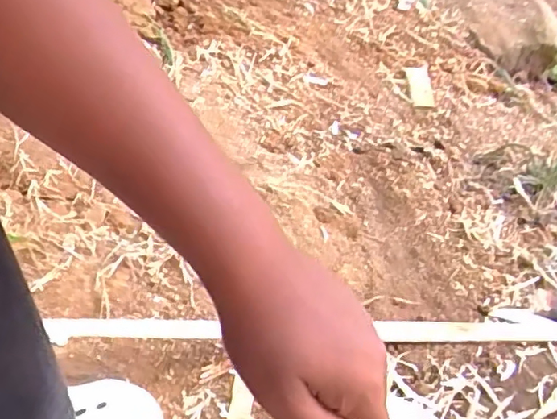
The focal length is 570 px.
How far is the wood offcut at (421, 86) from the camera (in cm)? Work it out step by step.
Endpoints: (415, 67), (425, 107)
Physical size ≈ 7.1 cm
Size in the image = sqrt((425 - 415)^2 + (107 - 67)^2) = 41 px
Distance from the camera = focal length * physical size / size in the image = 570 * 7.1 / 41 = 98.7 cm
